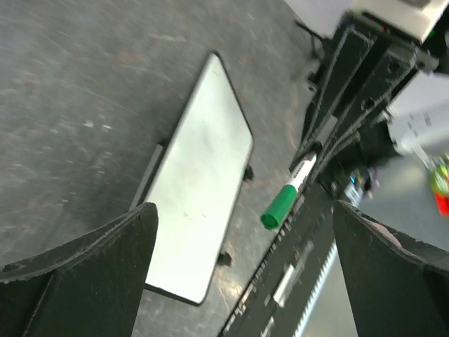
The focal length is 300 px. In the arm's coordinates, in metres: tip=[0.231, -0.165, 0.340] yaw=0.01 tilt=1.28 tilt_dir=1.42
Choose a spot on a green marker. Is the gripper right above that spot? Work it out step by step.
Green marker: at (276, 210)
Spot straight below the gripper: (136, 258)
Gap right in the picture: about 0.029 m
Gap up in the picture: about 0.005 m
Picture right, in the arm's axes = (cos(yaw), sin(yaw)) = (cos(0.01), sin(0.01)) = (1.000, 0.010)
Picture up, in the arm's axes = (-sin(yaw), cos(yaw)) = (-0.010, 1.000)
Move = gap right * picture right + gap up * picture up = 0.029 * (1.000, 0.010) + 0.005 * (-0.010, 1.000) = (0.029, 0.005) m
Target = tip + move = (0.231, -0.165) + (0.029, 0.005) = (0.260, -0.160) m
Length of the move = sqrt(0.029^2 + 0.005^2) = 0.029 m
Lined up (within 0.02 m)? 0.029 >= 0.02, so no
